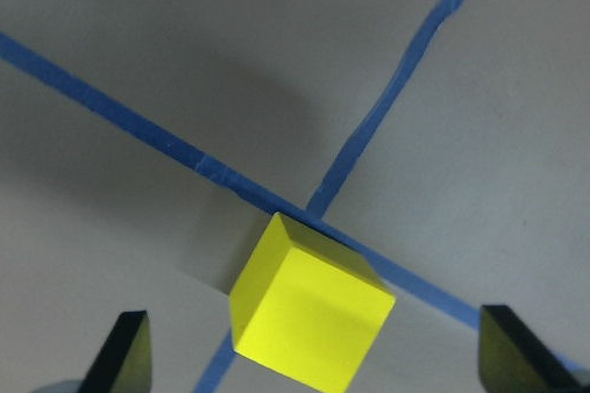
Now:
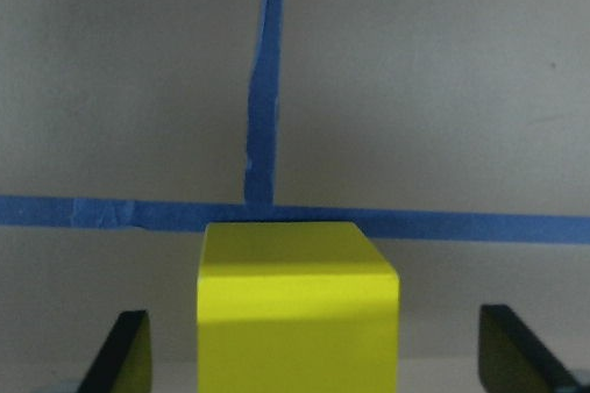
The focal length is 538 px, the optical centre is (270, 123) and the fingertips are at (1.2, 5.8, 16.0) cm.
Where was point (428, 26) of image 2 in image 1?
[467, 162]
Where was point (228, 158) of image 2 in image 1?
[310, 178]
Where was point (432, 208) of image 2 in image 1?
[412, 270]
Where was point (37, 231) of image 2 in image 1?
[171, 161]
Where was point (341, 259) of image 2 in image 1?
[364, 275]
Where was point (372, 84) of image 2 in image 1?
[417, 179]
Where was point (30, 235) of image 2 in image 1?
[165, 161]
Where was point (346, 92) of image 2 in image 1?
[399, 175]
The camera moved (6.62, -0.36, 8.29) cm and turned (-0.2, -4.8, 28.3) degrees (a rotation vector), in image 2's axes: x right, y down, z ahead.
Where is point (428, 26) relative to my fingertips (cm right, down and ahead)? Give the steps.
In image 1: (467, 162)
Lens distortion: small
Without the rotation = (467, 162) rotated by (0.2, 4.8, -28.3) degrees = (512, 49)
Disparity in x = 512 - 428 = 84 px
Pixels from centre = 512 - 270 = 242 px
Depth = (focal length · move right - pixels from centre · move ahead) / disparity = (538 · 6.62 - 242 · 8.29) / 84 = (3561.56 - 2006.18) / 84 = 1555.38 / 84 = 18.5 cm
Right of the camera = (x - centre x) · depth / focal length = (428 - 270) · 18.5 / 538 = 5.4 cm
Down from the camera = (y - centre y) · depth / focal length = (26 - 123) · 18.5 / 538 = -3.3 cm
From the fingertips = (right, down, depth) - fingertips = (5.4, -3.3, 18.5) - (1.2, 5.8, 16.0) = (4.2, -9.1, 2.5) cm
If I closed now, would that point be between the fingertips? no
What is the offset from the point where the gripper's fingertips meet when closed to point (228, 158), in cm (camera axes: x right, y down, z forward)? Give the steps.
In image 1: (310, 178)
Lens distortion: small
Without the rotation = (310, 178) rotated by (0.2, 4.8, -28.3) degrees = (375, 140)
Disparity in x = 375 - 228 = 147 px
Pixels from centre = 375 - 270 = 105 px
Depth = (focal length · move right - pixels from centre · move ahead) / disparity = (538 · 6.62 - 105 · 8.29) / 147 = (3561.56 - 870.45) / 147 = 2691.11 / 147 = 18.3 cm
Right of the camera = (x - centre x) · depth / focal length = (228 - 270) · 18.3 / 538 = -1.4 cm
Down from the camera = (y - centre y) · depth / focal length = (158 - 123) · 18.3 / 538 = 1.2 cm
From the fingertips = (right, down, depth) - fingertips = (-1.4, 1.2, 18.3) - (1.2, 5.8, 16.0) = (-2.6, -4.6, 2.3) cm
If I closed now, would that point be between the fingertips? no
